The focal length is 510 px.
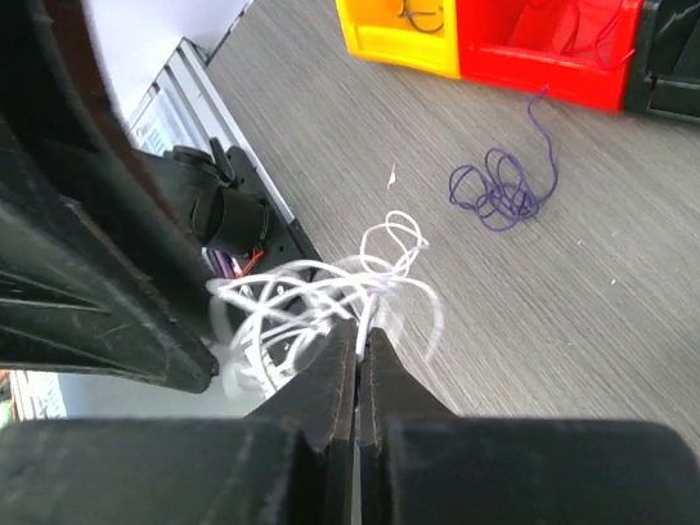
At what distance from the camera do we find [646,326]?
30.5 cm

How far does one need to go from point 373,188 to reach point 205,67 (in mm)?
329

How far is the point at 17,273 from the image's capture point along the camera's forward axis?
0.137 m

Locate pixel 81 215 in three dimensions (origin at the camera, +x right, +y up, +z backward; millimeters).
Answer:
(-71, 12, -136)

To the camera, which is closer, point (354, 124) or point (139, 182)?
point (139, 182)

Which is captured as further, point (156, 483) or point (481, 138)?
point (481, 138)

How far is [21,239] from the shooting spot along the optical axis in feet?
0.425

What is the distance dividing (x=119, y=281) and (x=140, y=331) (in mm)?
16

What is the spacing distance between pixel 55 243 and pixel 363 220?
336mm

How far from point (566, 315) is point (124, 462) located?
34.3 cm

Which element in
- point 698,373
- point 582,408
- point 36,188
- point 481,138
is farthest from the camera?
point 481,138

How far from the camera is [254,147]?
0.553 meters

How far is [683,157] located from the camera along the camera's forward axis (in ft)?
1.006

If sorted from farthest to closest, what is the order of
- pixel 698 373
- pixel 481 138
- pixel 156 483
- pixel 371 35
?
pixel 371 35 > pixel 481 138 > pixel 698 373 > pixel 156 483

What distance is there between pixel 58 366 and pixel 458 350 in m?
0.286

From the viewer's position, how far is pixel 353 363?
0.109 meters

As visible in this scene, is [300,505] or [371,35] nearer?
[300,505]

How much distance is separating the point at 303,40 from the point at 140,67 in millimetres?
268

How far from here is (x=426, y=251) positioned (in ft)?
1.333

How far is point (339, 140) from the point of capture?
0.481m

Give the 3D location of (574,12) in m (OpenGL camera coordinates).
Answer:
(0.163, 0.181, -0.360)

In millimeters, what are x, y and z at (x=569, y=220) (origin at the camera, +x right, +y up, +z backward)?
(152, 29, -343)

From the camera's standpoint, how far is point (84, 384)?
68.8cm
